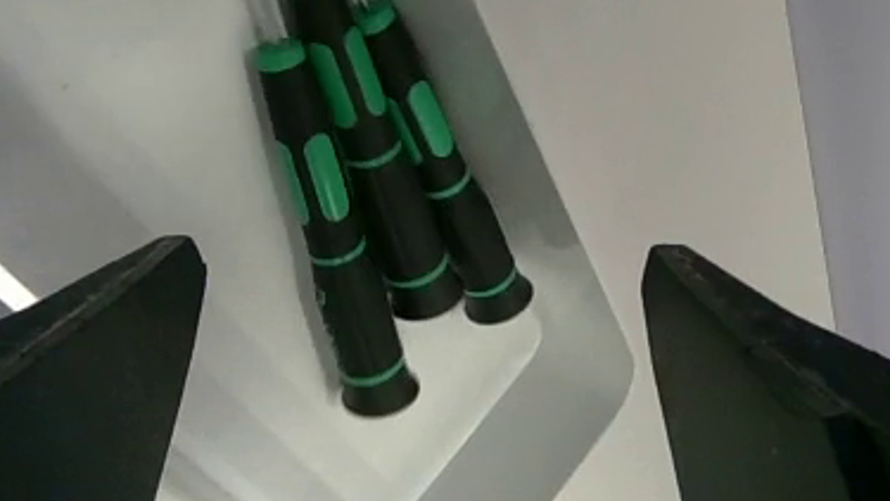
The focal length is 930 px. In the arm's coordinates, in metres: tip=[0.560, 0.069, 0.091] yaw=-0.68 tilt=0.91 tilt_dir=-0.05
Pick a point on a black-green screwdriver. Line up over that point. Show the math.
Black-green screwdriver: pixel (397, 210)
Spot straight below the gripper: (213, 156)
Error right in the image ≈ 0.034 m
Error up in the image ≈ -0.019 m
Image right, in the arm's axes = (cos(yaw), sin(yaw)) = (cos(-0.68), sin(-0.68)) = (0.778, -0.629)
Image up, in the arm's axes = (-sin(yaw), cos(yaw)) = (0.629, 0.778)
Move = error right × image right + error up × image up = 0.034 × (0.778, -0.629) + (-0.019) × (0.629, 0.778) = (0.015, -0.036) m
Goal = tip + move = (0.560, 0.069) + (0.015, -0.036) = (0.575, 0.033) m
Distance to move = √(0.015² + (-0.036)²) = 0.039 m
Lined up to begin with (within 0.02 m)? 0.039 ≥ 0.02, so no
